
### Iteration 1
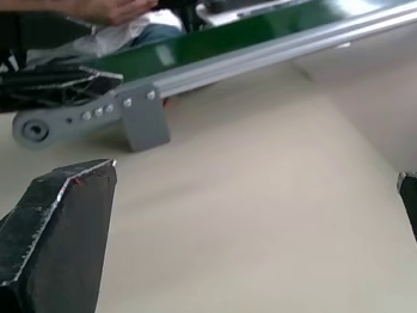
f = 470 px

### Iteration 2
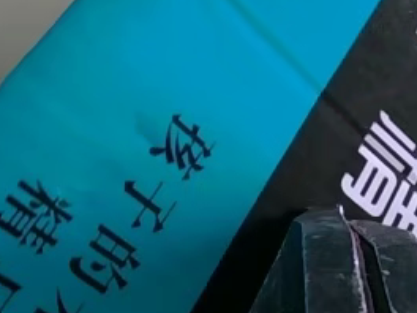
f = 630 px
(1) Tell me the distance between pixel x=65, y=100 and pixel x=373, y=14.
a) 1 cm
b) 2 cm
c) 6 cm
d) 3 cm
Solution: c
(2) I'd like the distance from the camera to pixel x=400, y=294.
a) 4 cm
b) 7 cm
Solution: b
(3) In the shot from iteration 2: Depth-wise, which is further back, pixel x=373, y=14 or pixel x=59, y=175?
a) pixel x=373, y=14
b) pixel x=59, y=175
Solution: a
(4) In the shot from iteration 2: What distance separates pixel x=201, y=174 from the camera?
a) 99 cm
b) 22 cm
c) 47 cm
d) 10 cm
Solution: d
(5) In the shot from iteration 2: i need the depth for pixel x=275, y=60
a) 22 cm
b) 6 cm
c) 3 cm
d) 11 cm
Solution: d
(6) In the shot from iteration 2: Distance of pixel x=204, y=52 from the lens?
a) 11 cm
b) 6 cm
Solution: a
